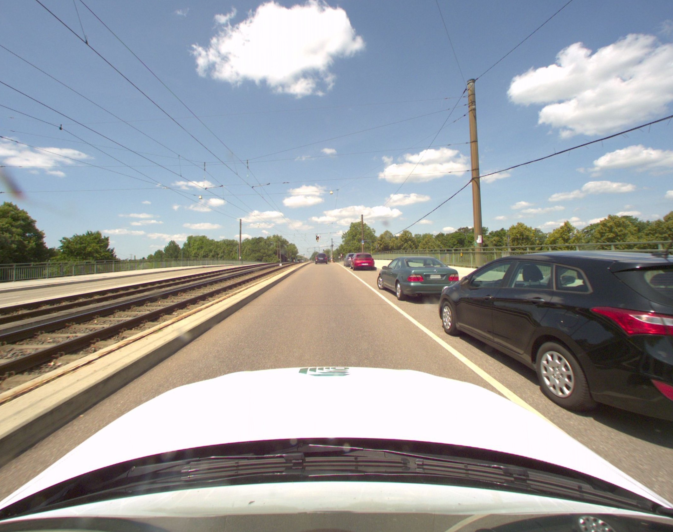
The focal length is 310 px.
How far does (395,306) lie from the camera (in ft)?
28.5

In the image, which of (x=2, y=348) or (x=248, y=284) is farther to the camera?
(x=248, y=284)

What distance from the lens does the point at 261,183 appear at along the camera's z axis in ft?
61.8

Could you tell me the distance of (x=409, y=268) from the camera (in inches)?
369

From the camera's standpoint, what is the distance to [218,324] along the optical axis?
652 centimetres

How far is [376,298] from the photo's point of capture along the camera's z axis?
10.2m

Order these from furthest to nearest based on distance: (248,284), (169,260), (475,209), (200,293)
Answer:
(169,260) > (475,209) > (248,284) > (200,293)

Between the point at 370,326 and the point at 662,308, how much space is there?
4.47 metres

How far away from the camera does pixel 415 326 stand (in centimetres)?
643

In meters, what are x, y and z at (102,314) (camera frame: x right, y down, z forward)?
(-5.49, 1.13, 6.97)

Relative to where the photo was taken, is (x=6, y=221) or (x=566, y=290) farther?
(x=6, y=221)

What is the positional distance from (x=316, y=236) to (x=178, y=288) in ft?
213

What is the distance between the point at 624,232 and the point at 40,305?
9656cm

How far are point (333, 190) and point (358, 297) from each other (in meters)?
23.0

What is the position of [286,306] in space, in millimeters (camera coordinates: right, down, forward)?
(-1436, 1116, 8618)

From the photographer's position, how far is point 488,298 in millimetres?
4396

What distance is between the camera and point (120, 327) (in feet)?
17.8

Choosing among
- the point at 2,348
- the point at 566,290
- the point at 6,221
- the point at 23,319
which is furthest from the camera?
the point at 6,221

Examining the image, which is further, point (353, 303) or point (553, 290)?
point (353, 303)

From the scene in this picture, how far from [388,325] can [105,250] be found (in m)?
68.0

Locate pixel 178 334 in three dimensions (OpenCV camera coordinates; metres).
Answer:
(-2.63, 1.11, 5.02)

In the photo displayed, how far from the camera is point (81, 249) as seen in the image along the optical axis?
168 ft

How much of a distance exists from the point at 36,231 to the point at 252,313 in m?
75.3
